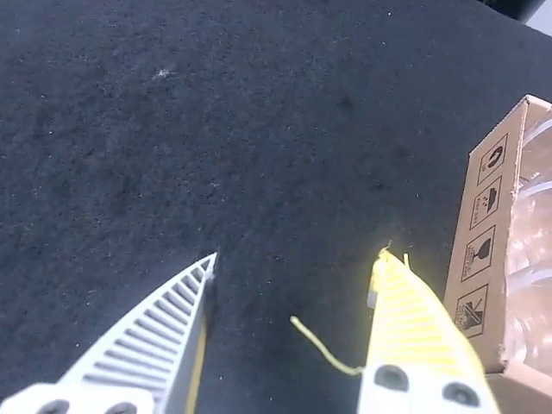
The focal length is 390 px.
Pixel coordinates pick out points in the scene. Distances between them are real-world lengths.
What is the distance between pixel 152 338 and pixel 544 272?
0.213 metres

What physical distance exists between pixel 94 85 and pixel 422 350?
22.8cm

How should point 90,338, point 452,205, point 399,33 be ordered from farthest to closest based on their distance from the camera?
point 399,33
point 452,205
point 90,338

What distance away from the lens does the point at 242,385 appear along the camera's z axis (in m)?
0.171

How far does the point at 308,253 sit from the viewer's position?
0.206 meters

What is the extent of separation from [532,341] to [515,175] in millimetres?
88

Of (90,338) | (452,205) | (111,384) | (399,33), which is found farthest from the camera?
(399,33)

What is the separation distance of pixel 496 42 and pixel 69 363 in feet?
1.212

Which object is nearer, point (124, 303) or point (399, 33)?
point (124, 303)

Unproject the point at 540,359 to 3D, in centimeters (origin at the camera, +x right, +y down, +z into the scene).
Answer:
(13.6, 7.8, 19.4)

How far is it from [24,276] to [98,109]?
102 mm

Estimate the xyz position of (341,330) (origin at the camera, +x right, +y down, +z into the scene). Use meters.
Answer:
(0.036, 0.061, 0.189)

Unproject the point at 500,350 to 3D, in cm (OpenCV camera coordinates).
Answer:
(8.2, 5.2, 13.8)

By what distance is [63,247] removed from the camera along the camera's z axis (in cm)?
18.7

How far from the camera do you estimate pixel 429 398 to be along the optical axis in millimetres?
73

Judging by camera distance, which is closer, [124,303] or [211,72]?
[124,303]

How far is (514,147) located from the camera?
0.621 ft

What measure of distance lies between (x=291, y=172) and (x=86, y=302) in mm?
125

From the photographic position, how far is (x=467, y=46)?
0.313 m

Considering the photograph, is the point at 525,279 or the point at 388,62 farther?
the point at 388,62

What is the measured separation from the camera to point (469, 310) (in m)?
0.171

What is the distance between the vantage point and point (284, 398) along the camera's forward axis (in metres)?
0.171

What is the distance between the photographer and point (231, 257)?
19.8 centimetres
